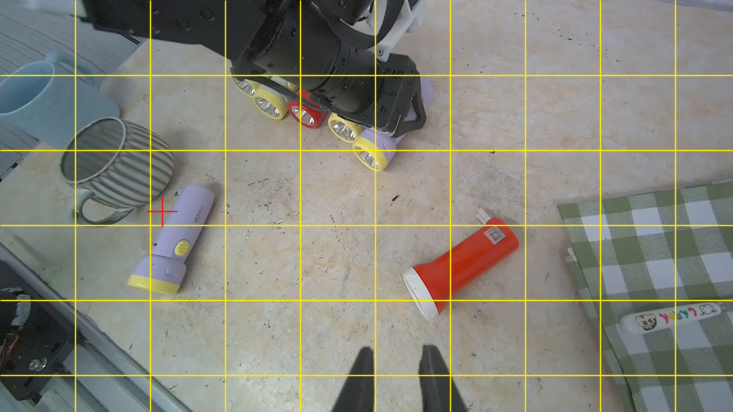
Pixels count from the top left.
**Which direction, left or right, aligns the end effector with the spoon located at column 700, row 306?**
right

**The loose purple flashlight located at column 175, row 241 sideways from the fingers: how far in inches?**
10.1 to the left

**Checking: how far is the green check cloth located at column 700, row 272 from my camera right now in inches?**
9.9

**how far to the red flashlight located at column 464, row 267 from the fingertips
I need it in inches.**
7.1

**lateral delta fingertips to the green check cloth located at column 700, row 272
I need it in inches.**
10.5 to the right

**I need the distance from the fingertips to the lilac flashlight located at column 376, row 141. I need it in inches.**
9.9

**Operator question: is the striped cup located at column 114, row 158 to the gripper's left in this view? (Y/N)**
Y

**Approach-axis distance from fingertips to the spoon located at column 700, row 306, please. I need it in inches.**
4.3

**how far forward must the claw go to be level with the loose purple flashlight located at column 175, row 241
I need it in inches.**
7.8

